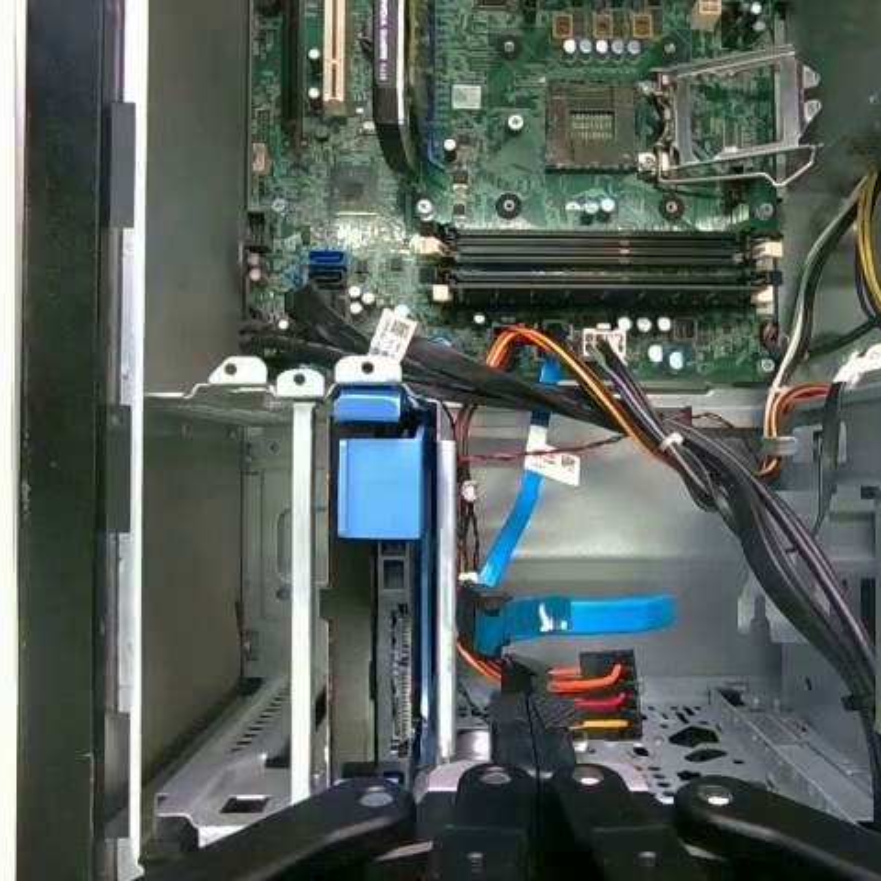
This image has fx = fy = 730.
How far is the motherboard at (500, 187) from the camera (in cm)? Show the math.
Real span ≈ 24.5 cm
Endpoints: (250, 182), (777, 193)
Apparent span = √((777 - 250)² + (193 - 182)²) = 527 px
Distance from the camera = focal length · real span / apparent span = 730 · 24.5 / 527 = 33.9 cm
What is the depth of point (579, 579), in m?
0.352
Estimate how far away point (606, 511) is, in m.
0.353
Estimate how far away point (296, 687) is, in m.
0.195
